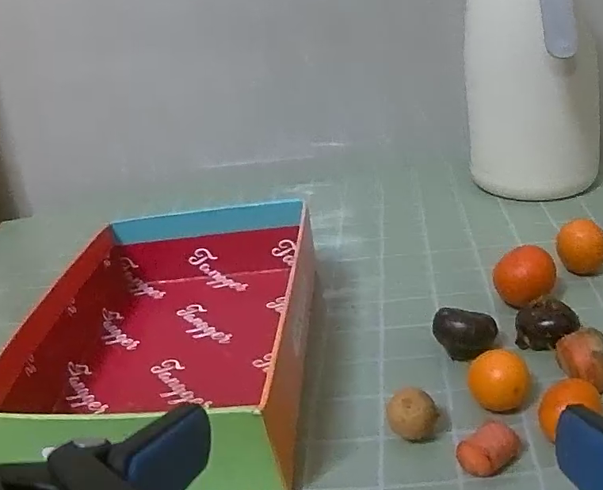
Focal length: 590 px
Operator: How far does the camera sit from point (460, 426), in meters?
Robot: About 0.275 meters from the camera.
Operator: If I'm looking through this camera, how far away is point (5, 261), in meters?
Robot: 0.587 meters, roughly.
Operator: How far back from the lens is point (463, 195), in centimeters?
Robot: Looks like 54.0 centimeters.
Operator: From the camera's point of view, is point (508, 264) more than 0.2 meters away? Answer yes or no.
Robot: Yes.
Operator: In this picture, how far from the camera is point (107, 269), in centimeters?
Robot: I'd say 43.9 centimeters.
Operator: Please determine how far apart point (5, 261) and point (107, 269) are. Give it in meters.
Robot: About 0.229 meters.
